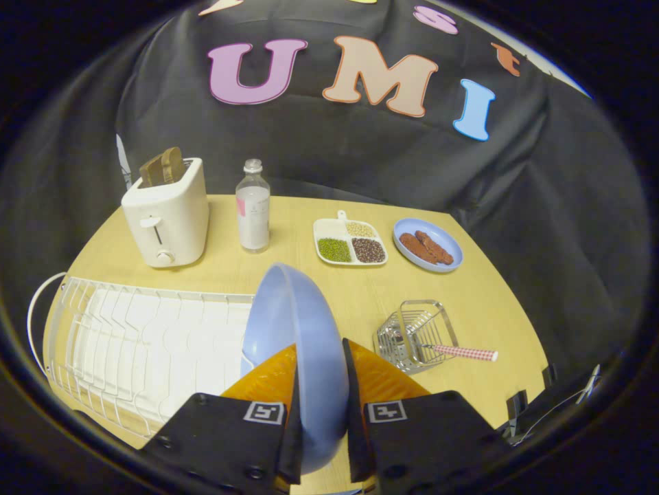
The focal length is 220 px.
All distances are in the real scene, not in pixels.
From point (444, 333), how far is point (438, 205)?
2.132 feet

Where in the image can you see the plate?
(317, 339)

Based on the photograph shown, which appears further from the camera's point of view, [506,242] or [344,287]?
[506,242]

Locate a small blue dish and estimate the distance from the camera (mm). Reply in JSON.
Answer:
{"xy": [429, 244], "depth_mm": 554}

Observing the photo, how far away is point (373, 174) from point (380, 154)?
91 millimetres

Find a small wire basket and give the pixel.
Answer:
(415,335)

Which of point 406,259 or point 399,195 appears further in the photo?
point 399,195

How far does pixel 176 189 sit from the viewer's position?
299 millimetres

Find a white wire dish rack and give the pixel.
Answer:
(143, 344)

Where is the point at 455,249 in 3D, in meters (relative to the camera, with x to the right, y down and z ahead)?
(0.345, 0.004, 0.550)

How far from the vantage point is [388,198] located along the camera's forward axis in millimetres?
833

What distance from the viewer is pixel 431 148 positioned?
27.02 inches

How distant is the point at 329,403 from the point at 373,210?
630 millimetres

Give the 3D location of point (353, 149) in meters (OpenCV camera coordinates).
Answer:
(0.083, -0.385, 0.702)

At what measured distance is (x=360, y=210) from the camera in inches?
25.07

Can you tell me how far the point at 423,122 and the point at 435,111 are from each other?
77mm

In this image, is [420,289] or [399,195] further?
[399,195]

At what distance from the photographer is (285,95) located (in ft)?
1.777

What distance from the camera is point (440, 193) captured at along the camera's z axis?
0.797 m

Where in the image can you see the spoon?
(466, 353)

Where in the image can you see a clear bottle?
(252,213)

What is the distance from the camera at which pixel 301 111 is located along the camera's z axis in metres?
0.587

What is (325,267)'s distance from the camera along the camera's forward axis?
0.450 meters
